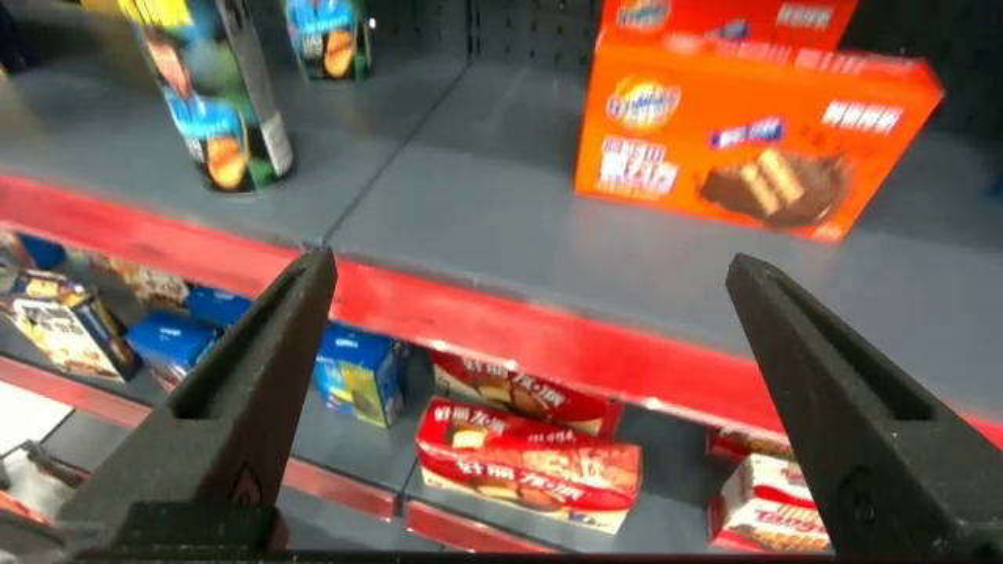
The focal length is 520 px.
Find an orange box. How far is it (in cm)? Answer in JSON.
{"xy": [746, 132], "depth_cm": 29.5}
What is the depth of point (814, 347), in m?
0.091
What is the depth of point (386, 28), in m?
0.506
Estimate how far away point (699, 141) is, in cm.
30.7
